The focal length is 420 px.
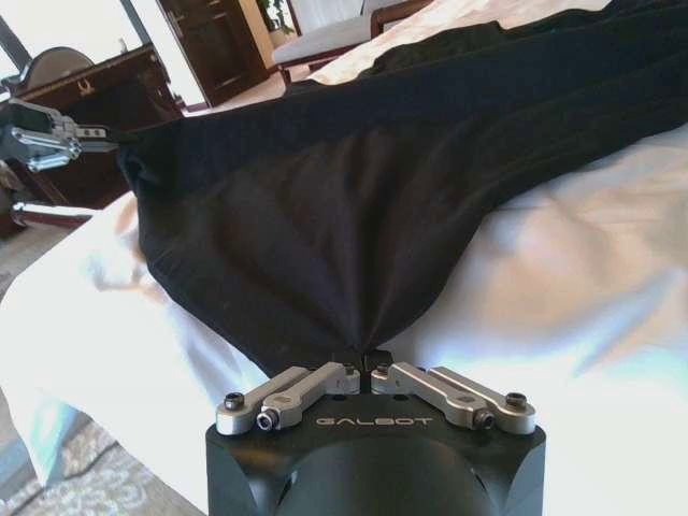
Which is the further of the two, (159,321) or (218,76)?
(218,76)

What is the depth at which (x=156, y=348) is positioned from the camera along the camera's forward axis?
1.144 feet

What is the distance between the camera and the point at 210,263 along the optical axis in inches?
13.17

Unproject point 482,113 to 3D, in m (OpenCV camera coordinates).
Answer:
(0.125, -0.130, 0.364)

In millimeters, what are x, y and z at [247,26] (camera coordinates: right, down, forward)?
(-1026, -2685, 4739)

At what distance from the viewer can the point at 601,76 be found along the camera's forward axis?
13.03 inches

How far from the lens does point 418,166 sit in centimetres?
33.9

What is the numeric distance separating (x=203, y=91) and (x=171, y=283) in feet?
15.54

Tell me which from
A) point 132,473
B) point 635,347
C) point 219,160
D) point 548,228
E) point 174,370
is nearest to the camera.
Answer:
point 635,347

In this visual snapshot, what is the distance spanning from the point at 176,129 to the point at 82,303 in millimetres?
209

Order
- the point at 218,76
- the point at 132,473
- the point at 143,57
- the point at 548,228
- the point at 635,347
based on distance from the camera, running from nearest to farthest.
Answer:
1. the point at 635,347
2. the point at 548,228
3. the point at 132,473
4. the point at 143,57
5. the point at 218,76

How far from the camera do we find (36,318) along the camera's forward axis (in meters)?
0.47

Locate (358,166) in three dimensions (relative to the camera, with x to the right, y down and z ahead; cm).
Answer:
(1.7, -8.2, 35.9)

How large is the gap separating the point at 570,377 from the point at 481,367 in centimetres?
4.0

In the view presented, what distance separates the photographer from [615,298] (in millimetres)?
189

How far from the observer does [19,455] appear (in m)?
1.12

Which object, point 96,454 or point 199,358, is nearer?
point 199,358

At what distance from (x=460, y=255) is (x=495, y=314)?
45 millimetres

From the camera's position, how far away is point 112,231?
495 mm

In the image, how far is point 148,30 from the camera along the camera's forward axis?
4314mm

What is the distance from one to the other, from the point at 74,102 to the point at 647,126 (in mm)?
3044

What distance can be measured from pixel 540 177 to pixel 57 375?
0.52 m

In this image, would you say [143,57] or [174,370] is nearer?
[174,370]
